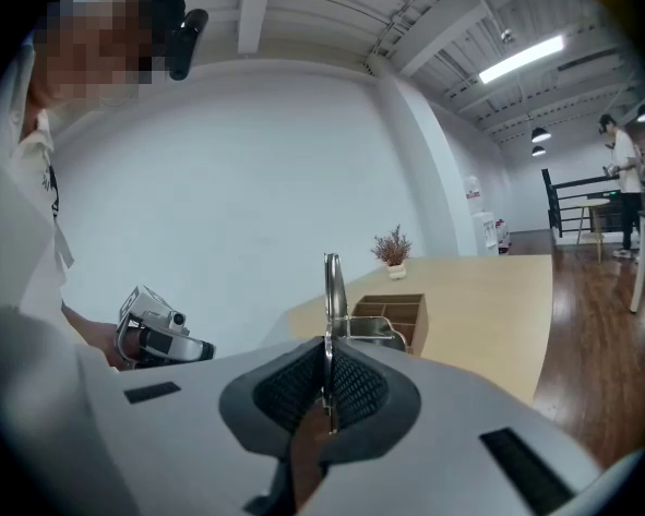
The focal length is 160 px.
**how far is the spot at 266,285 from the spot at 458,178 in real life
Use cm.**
188.1

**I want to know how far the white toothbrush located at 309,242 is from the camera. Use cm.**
No white toothbrush in this image.

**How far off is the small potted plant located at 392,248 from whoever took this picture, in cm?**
76.5

